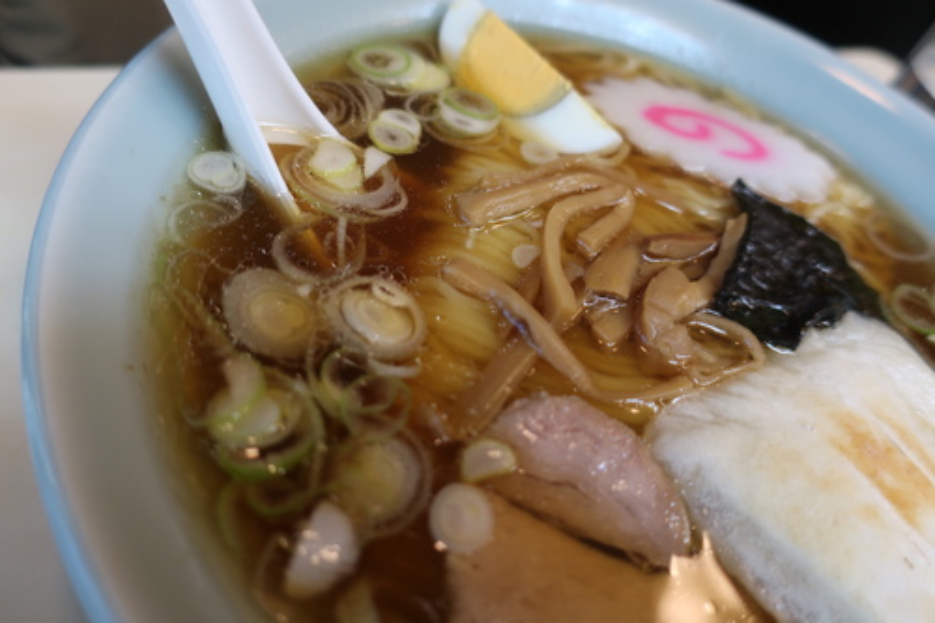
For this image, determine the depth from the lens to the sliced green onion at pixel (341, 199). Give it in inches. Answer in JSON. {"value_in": 7.2}
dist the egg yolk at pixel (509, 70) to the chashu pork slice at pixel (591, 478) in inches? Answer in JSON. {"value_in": 4.0}
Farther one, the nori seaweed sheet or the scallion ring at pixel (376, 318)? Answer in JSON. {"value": "nori seaweed sheet"}
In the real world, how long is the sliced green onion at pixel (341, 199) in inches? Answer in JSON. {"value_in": 1.0}
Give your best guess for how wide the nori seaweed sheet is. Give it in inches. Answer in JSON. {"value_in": 1.2}
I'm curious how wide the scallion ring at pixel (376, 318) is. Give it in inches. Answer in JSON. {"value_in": 0.7}
